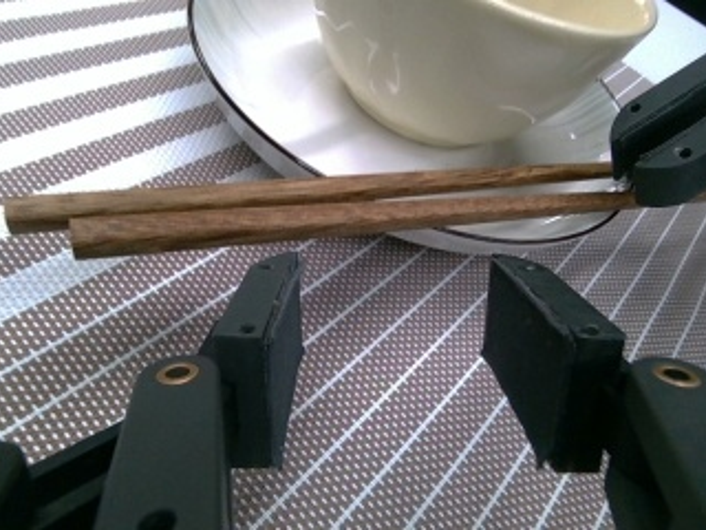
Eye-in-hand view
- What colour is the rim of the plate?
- The plate's rim is dark, close to black.
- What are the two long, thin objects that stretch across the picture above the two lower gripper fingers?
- They are a pair of wooden chopsticks.
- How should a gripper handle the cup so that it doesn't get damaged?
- Grip it gently but securely and set it down softly, since it could chip or break if dropped.
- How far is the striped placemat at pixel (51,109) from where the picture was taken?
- Roughly 0.156 metres.
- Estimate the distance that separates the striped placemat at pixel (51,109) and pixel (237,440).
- That's roughly 0.140 metres.
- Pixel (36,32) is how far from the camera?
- Around 0.174 metres.
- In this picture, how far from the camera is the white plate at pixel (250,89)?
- Estimated at 0.174 metres.
